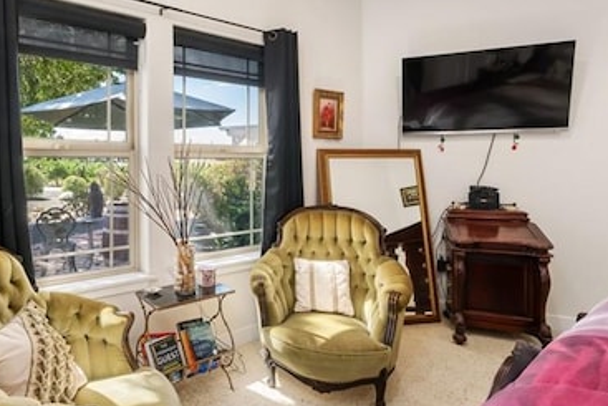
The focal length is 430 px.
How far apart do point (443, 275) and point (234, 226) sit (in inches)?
73.9

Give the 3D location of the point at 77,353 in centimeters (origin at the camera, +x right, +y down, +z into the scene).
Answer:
(-94, 62, 167)

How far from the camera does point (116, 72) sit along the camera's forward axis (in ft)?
7.77

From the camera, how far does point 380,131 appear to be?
160 inches

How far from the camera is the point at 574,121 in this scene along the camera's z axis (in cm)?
362

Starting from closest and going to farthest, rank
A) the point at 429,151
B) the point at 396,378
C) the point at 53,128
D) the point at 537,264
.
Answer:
1. the point at 53,128
2. the point at 396,378
3. the point at 537,264
4. the point at 429,151

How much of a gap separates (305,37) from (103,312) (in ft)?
8.62

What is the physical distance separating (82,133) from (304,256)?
1.58 m

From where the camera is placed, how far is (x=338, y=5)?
376 centimetres

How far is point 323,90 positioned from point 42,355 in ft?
9.40

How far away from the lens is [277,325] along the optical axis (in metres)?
2.48

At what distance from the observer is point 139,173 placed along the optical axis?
2472 millimetres

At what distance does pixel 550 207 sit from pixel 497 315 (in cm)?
97

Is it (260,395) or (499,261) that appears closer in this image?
(260,395)

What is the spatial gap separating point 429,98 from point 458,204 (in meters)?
0.91

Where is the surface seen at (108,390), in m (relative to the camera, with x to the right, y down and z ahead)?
(-0.72, 0.68, 1.51)

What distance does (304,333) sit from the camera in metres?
2.34

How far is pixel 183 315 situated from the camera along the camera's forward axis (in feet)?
8.91

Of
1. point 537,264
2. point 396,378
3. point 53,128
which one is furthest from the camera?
point 537,264

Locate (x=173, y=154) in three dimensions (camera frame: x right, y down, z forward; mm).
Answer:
(-841, -307, 2602)

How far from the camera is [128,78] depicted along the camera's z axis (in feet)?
7.95

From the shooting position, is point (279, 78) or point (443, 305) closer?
point (279, 78)

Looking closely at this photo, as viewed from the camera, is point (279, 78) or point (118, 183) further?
point (279, 78)
